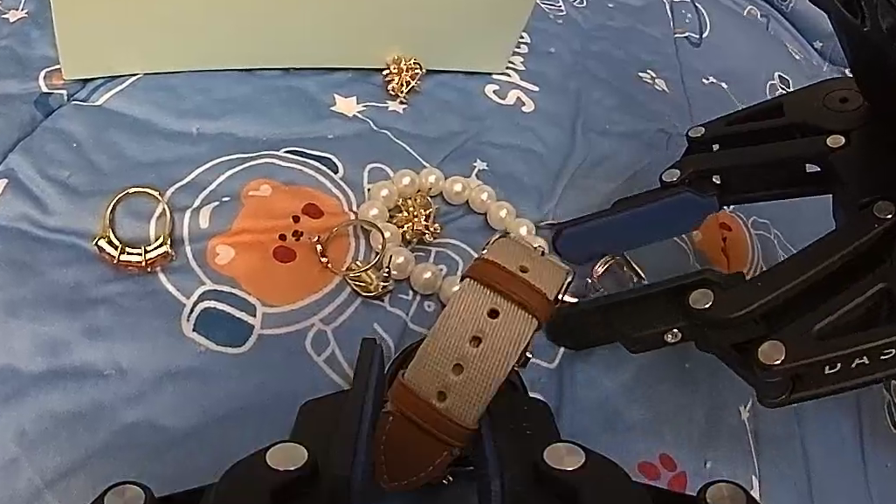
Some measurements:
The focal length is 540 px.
Which is at less depth: the wristwatch or the charm at (x=404, y=74)? -> the wristwatch
How wide is the wristwatch where the fingers would close on it? -> roughly 1.6 centimetres
How far does the camera sit from the blue astronaut-bear quilt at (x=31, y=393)? -> roughly 10.0 centimetres
